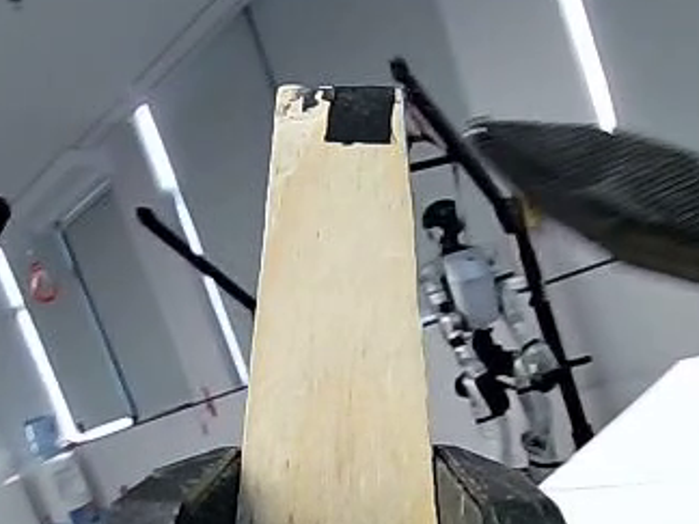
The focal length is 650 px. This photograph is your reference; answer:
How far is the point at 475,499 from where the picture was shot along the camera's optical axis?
0.070 m

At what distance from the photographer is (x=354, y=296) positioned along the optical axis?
0.357ft

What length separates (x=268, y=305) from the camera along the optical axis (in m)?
0.108

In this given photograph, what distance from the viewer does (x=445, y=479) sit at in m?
0.082

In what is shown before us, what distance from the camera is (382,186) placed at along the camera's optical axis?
12.3cm

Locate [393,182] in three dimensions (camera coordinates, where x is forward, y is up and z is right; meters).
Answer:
(0.124, 0.014, 0.008)

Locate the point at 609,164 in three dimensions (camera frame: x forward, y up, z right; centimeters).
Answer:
(13.8, 1.8, 5.2)

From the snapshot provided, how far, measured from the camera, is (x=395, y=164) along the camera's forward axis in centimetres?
12.7

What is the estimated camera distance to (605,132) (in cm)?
14.3

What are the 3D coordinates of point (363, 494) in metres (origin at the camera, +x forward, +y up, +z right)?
(0.084, -0.031, 0.002)

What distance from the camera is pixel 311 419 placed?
3.70 inches

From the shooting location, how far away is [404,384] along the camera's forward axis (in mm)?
99
